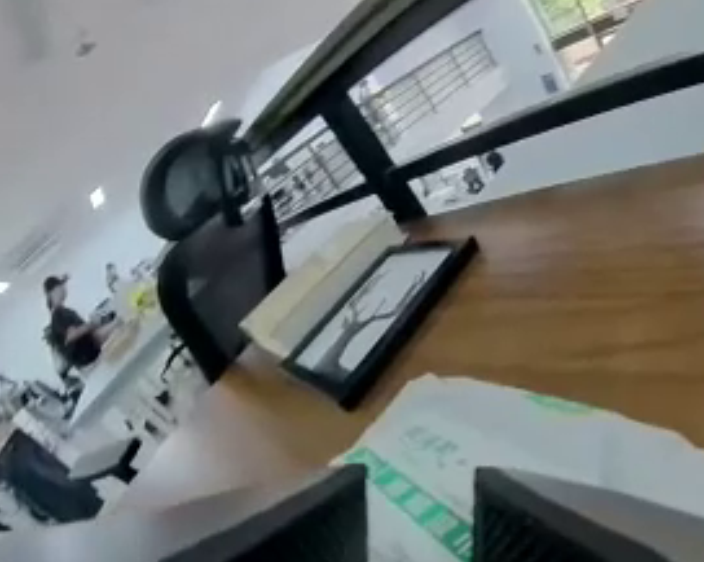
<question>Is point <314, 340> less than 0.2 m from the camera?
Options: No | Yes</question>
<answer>No</answer>
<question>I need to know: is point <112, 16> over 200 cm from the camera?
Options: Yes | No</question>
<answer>Yes</answer>
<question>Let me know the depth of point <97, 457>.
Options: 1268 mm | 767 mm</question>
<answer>767 mm</answer>
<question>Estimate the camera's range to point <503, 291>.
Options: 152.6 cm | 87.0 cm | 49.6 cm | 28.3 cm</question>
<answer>28.3 cm</answer>
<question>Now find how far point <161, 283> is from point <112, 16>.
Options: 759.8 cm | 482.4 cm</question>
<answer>482.4 cm</answer>
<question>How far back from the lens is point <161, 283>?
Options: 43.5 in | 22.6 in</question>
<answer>22.6 in</answer>
